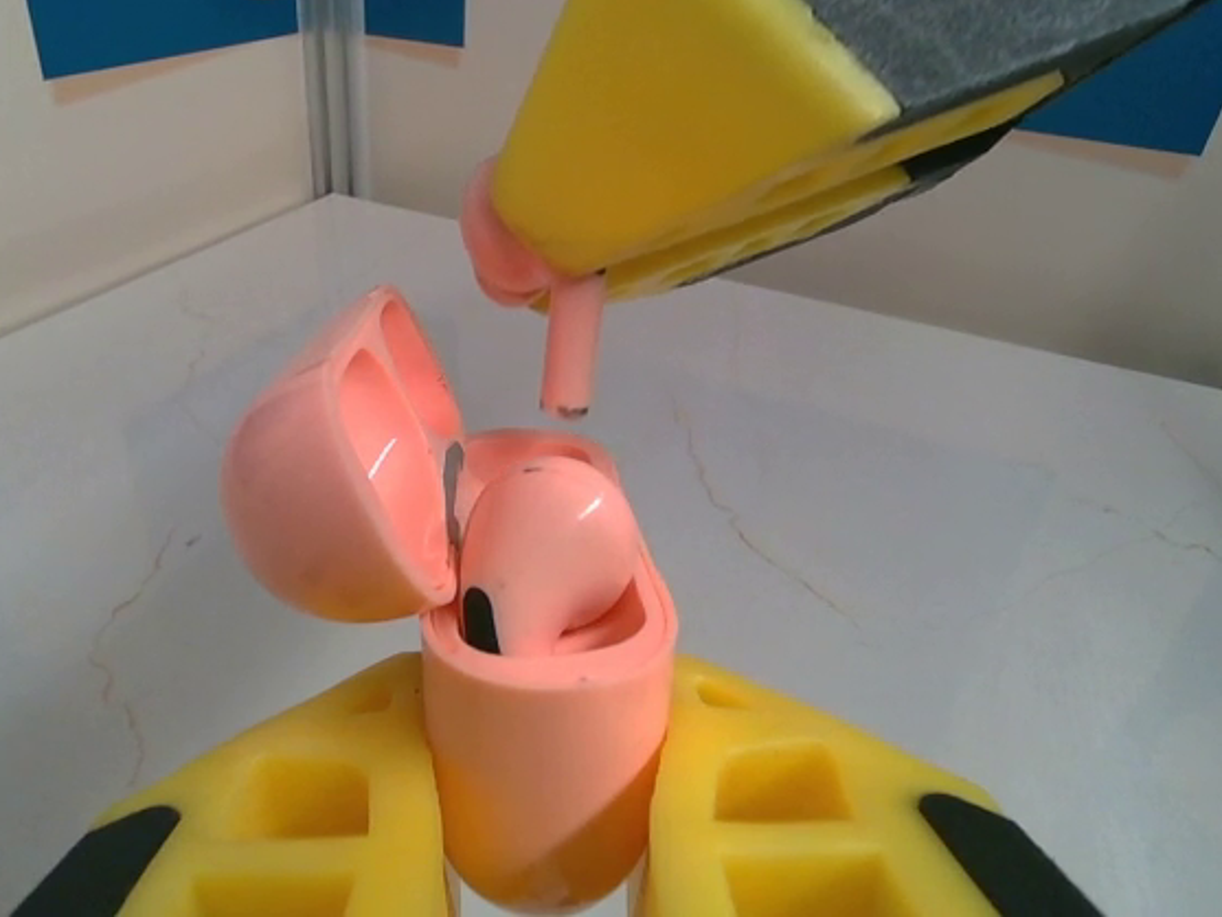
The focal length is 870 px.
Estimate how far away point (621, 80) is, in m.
0.086
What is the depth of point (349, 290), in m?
0.589
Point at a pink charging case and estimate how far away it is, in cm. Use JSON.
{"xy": [545, 742], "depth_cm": 6.4}
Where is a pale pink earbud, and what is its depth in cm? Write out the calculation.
Position in the image: (549, 549)
Edges: (459, 556), (639, 556)
Size in pixels = 639 − 459 = 180 px
Physical size ≈ 1.5 cm
Depth = focal length × physical size ÷ size in pixels = 870 × 1.5 ÷ 180 = 7.2 cm
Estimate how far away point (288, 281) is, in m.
0.597
